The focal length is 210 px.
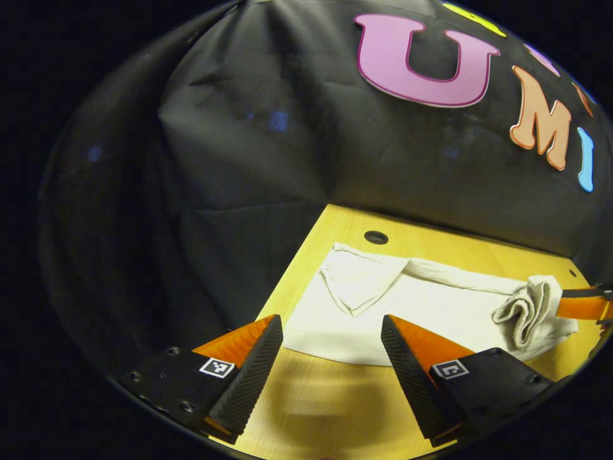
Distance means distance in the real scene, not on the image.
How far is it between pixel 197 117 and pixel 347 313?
54.4 cm

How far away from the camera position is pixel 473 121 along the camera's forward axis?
0.263 m

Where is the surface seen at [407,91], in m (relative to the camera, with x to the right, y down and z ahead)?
(0.188, -0.325, 0.285)

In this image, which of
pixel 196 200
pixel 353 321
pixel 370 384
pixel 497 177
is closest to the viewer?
pixel 370 384

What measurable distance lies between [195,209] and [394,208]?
1.747 feet

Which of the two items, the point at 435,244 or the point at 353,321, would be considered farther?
the point at 435,244

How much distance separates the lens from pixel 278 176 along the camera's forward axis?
469 millimetres

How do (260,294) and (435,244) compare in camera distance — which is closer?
(435,244)

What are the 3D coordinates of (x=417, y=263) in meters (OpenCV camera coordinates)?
(0.186, 0.065, 0.303)

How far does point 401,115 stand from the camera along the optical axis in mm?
328

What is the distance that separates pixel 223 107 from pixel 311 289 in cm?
46.7

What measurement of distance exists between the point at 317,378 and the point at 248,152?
1.605 ft

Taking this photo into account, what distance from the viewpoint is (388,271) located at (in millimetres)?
313

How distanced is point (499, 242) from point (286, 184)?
63.0 cm

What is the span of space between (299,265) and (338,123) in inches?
13.33

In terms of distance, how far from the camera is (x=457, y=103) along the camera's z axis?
0.838 ft

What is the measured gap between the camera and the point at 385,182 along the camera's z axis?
436 mm

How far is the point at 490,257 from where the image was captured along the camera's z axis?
34.1 cm

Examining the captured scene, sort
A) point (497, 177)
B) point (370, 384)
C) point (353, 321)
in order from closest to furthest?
point (370, 384) < point (353, 321) < point (497, 177)

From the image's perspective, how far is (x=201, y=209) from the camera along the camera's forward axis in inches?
20.25

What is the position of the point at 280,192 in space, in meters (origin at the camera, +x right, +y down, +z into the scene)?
(-0.067, -0.104, 0.492)

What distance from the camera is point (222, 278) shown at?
59.9 centimetres

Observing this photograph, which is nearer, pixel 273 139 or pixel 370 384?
pixel 370 384
